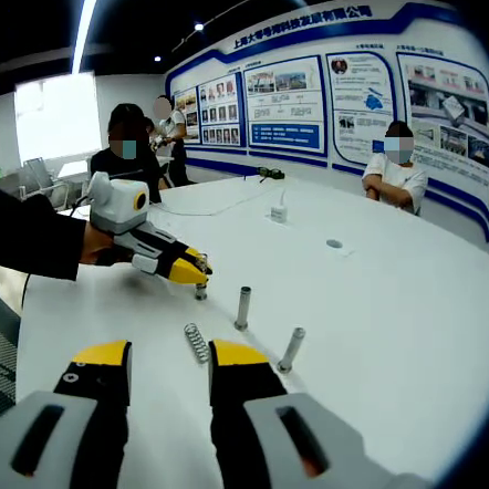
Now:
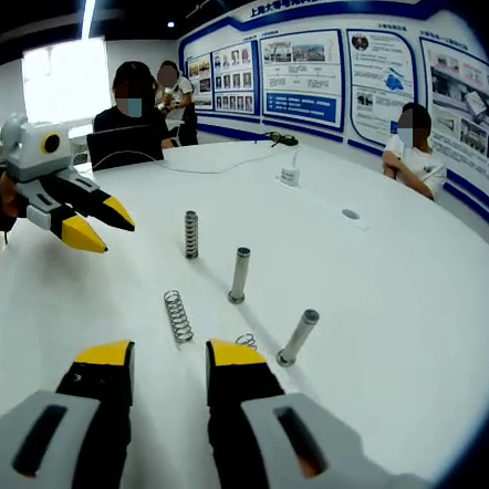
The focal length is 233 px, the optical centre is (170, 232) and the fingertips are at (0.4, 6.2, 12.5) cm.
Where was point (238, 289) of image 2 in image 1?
[242, 318]
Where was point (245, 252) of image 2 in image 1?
[246, 290]
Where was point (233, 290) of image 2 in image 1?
[238, 319]
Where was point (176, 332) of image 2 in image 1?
[198, 355]
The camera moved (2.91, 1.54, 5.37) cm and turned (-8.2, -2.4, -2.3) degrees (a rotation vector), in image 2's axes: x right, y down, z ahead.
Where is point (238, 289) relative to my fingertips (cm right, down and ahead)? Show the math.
In image 1: (242, 318)
Lens distortion: too large to triangulate
Estimated depth ≈ 20.1 cm
Right of the camera ≈ 6.1 cm
Down from the camera ≈ 5.1 cm
From the fingertips = (right, down, depth) - fingertips = (6.1, 5.1, 20.1) - (0.4, 6.2, 12.5) = (5.7, -1.1, 7.6) cm
If I closed now, would that point be between the fingertips? no
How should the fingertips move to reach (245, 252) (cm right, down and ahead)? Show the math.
In image 1: (246, 290)
Lens distortion: small
Corrected for the turn = (246, 290) rotated by (8.2, 2.4, 2.3) degrees = (253, 259)
Shift in x = 253 - 245 = 8 px, too small to triangulate
Estimated depth ≈ 18.7 cm
Right of the camera ≈ 6.2 cm
Down from the camera ≈ 1.7 cm
From the fingertips = (right, down, depth) - fingertips = (6.2, 1.7, 18.7) - (0.4, 6.2, 12.5) = (5.8, -4.5, 6.2) cm
If I closed now, would that point be between the fingertips? no
